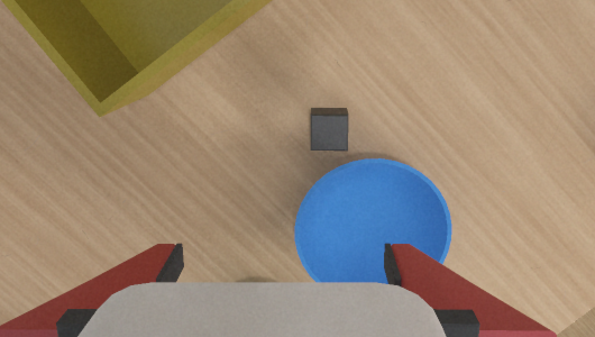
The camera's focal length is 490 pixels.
The camera sees the bowl at (368, 220) at a depth of 36 cm.
The camera sees the block at (329, 128) at a depth of 31 cm.
Along the camera's viewing axis, the spot at pixel (36, 11) is 26 cm out.
